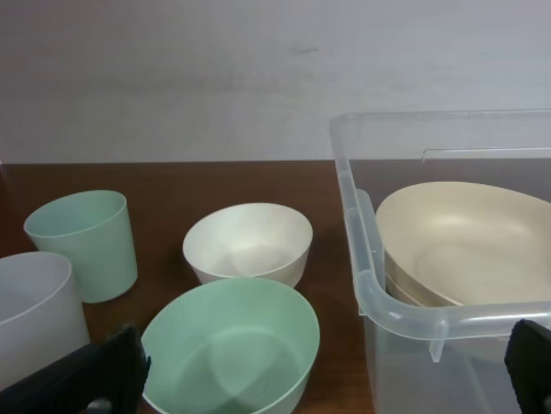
**Question:** If the image centre were the origin and the x-axis pointed left, would the pale green cup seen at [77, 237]'s x value be negative or positive?
**Answer:** positive

**Question:** Which half of the picture would contain the pale green cup, left or right, after a flip that keeps the top and bottom edges where they are?
**Answer:** right

